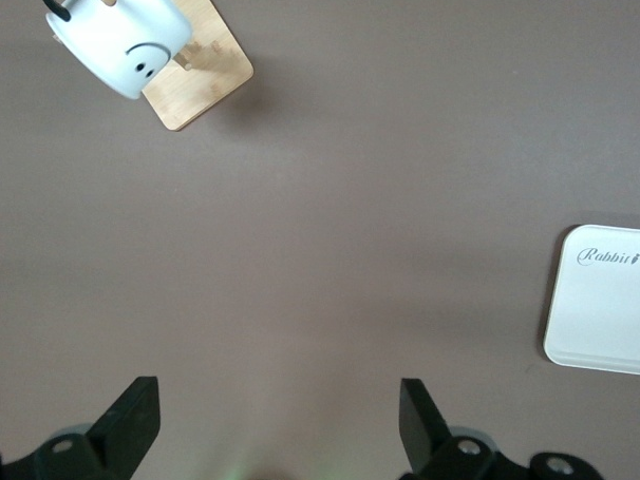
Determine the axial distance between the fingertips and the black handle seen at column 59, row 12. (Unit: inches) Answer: 7
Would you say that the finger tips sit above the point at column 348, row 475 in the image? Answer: yes
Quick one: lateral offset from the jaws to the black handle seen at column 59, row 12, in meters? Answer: left 0.18
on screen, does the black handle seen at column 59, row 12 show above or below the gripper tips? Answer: above
